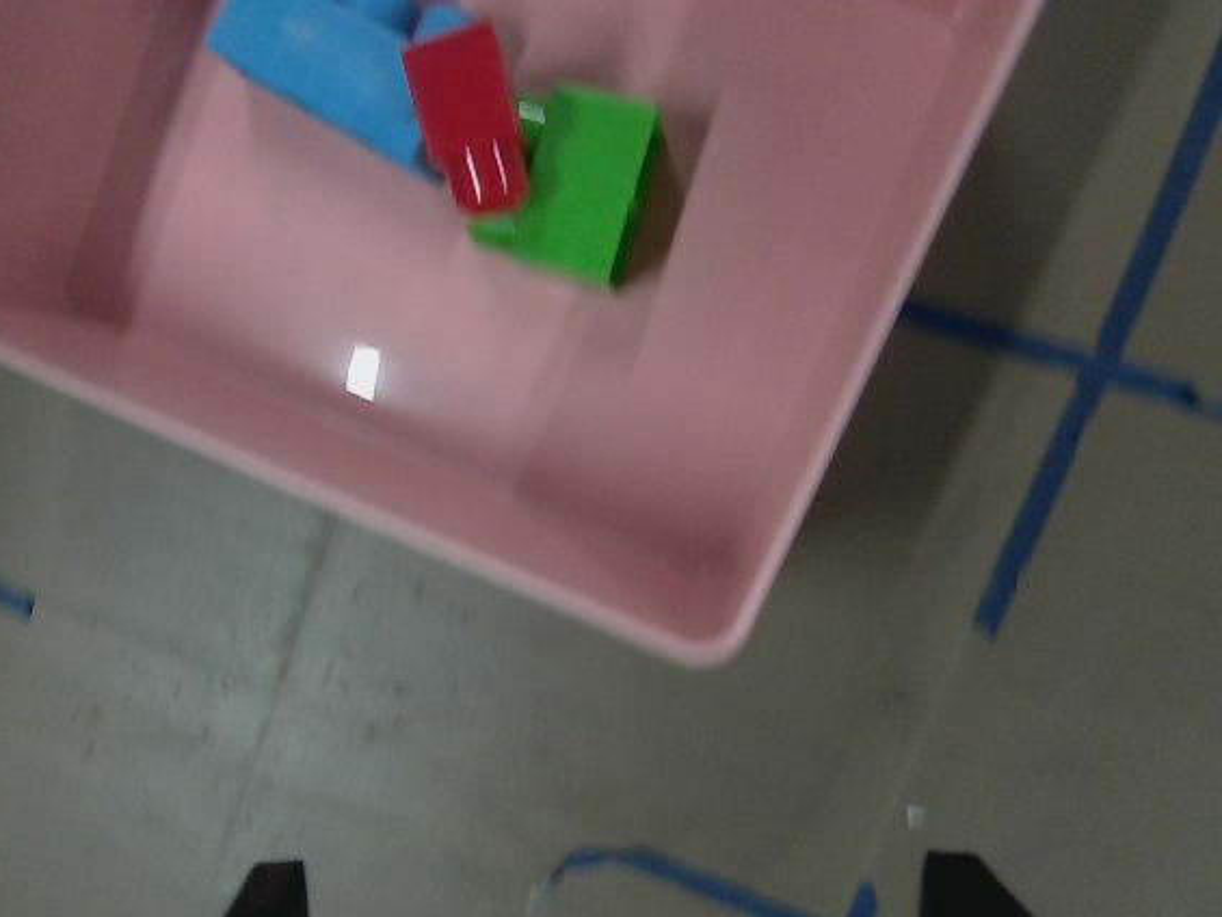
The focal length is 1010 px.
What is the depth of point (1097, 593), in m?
0.358
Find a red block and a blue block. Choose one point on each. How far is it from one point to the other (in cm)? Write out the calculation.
Red block: pixel (459, 85), depth ≈ 33.5 cm
Blue block: pixel (325, 55), depth ≈ 36.2 cm
Gap in the image plane ≈ 5.5 cm
Depth gap = 36.2 - 33.5 = 2.7 cm
Distance = sqrt(gap in the image plane^2 + depth gap^2) = sqrt(5.5^2 + 2.7^2) = 6.1 cm
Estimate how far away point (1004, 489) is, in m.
0.361
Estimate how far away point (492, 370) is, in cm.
39.3
